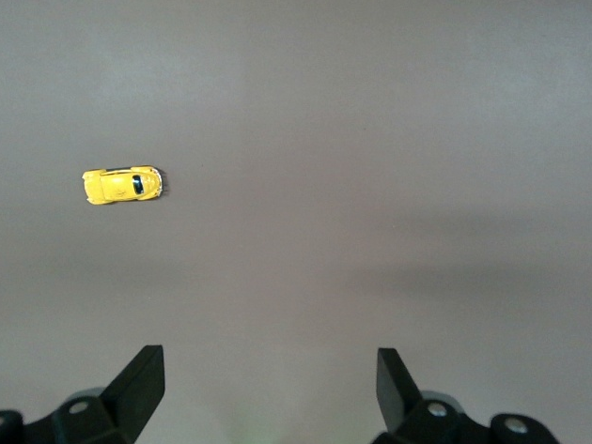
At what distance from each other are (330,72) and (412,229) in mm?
236

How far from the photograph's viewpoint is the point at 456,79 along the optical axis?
1.494 feet

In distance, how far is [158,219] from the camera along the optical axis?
0.523 meters

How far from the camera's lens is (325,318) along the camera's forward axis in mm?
543

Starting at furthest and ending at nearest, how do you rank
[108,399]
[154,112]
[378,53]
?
[154,112] > [378,53] > [108,399]

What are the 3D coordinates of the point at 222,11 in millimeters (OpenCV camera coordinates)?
(-92, -262, 450)

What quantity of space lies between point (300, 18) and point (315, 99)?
0.099 meters

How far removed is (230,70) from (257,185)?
5.97 inches

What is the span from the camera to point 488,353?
54.1 cm

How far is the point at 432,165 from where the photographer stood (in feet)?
1.581

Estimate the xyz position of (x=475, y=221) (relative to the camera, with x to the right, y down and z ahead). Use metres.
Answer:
(0.246, -0.001, 0.496)

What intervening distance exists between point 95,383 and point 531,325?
69.0cm

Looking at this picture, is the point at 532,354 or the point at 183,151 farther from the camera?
the point at 532,354

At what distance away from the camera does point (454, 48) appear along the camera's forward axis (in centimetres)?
44.7

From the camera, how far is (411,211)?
0.498m

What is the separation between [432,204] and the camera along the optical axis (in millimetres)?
494

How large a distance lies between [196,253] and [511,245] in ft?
1.464

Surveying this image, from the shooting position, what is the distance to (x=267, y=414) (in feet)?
1.943

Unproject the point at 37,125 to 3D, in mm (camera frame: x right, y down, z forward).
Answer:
(-356, -133, 497)

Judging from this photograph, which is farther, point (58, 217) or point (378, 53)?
point (58, 217)

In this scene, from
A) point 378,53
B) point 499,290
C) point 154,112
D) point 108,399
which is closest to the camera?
point 108,399

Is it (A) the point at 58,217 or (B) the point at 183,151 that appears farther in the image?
(A) the point at 58,217

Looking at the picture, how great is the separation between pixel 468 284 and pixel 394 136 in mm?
239
